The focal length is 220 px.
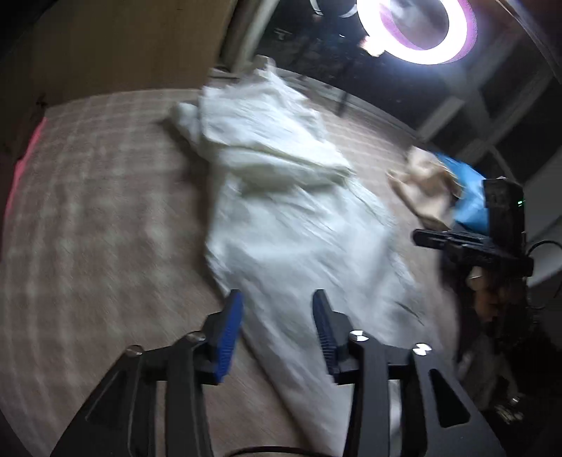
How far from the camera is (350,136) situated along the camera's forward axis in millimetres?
457

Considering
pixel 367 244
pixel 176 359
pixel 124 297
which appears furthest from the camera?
pixel 367 244

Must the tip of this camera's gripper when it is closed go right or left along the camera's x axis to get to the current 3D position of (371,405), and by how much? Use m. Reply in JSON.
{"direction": "right", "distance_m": 0.026}

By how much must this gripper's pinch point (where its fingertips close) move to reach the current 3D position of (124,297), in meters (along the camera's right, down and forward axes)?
(-0.132, 0.017, 0.016)

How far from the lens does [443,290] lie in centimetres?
31.8

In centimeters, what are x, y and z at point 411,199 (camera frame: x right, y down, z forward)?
(28.0, -7.9, 39.2)

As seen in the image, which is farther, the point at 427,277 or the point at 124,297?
the point at 427,277

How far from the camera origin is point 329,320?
89 millimetres

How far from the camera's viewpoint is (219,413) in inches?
4.85

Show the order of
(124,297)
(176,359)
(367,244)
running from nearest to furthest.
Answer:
(176,359) < (124,297) < (367,244)

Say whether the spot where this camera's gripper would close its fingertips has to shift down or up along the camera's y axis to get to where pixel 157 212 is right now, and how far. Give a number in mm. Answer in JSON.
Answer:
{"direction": "up", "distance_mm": 60}

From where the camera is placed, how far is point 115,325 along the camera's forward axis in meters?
0.132

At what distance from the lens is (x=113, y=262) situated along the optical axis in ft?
0.506

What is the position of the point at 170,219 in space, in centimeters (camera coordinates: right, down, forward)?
(-10.7, -1.8, 19.6)

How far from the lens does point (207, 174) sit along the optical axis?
0.779 feet

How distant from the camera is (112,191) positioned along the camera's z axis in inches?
7.09

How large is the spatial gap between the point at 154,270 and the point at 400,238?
1.192 ft

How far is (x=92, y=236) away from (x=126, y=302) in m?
0.077

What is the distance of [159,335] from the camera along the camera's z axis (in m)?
0.146

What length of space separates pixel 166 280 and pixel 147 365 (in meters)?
0.120

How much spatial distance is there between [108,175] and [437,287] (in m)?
0.532

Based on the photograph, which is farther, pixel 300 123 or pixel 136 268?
pixel 300 123

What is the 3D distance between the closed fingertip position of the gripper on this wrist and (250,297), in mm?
59

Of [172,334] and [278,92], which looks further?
[278,92]

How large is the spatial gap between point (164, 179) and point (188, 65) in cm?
30.0

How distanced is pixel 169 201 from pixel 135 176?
5.8 centimetres

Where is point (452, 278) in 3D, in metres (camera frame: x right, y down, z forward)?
(0.355, 0.084, 0.330)
